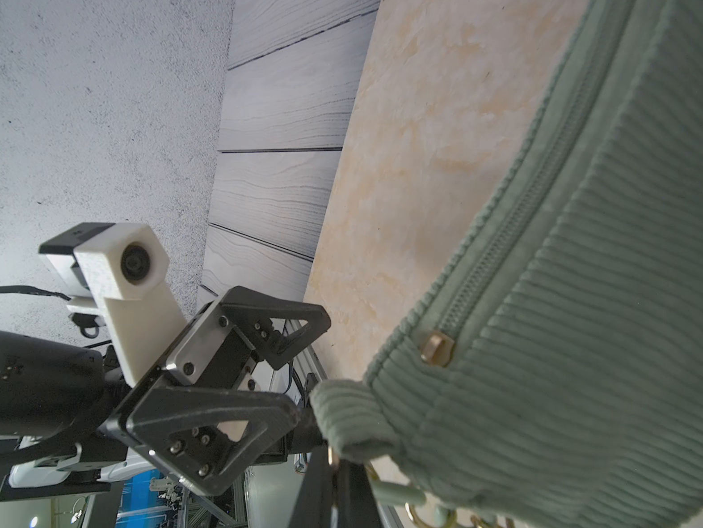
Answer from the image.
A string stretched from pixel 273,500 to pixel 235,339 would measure 24.7in.
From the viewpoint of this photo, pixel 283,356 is 8.1in away.
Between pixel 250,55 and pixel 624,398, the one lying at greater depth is pixel 250,55.
